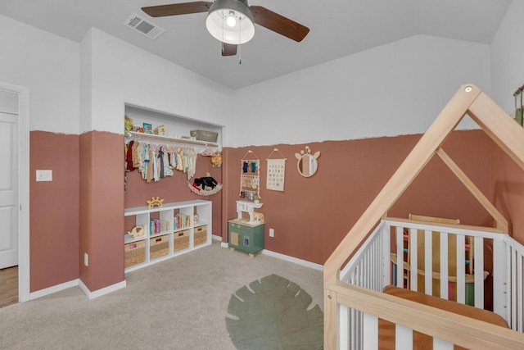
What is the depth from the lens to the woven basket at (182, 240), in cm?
333.9
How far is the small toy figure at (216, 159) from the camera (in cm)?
372.7
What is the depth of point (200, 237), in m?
3.617
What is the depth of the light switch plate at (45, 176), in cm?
220.6
